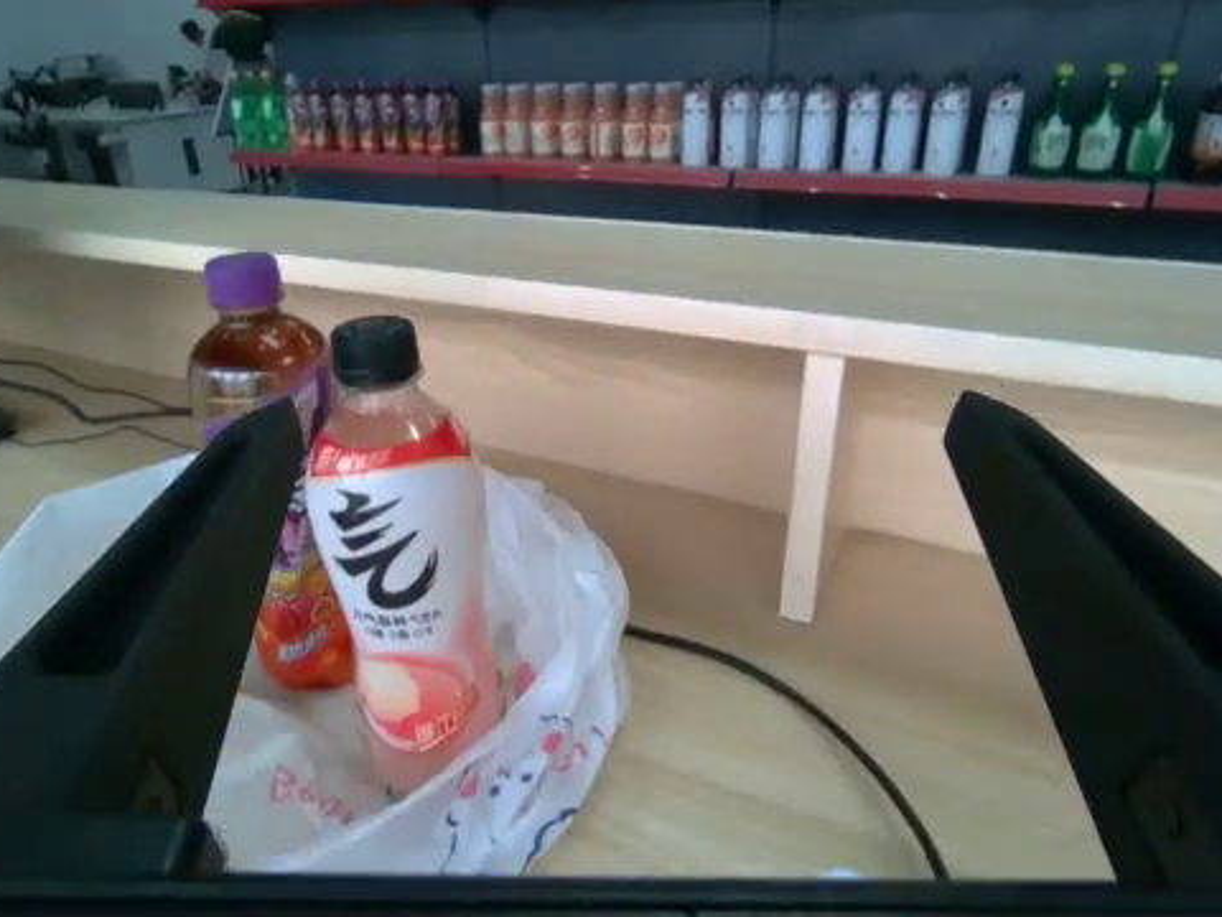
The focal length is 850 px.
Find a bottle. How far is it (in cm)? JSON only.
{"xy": [395, 472], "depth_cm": 29.2}
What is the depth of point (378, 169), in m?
2.162
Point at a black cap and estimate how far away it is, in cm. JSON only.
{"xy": [372, 342], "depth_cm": 28.6}
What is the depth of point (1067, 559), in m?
0.092
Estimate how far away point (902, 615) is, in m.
0.463
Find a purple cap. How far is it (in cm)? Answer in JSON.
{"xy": [243, 276], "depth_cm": 35.1}
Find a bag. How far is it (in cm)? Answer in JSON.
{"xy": [304, 813], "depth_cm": 36.1}
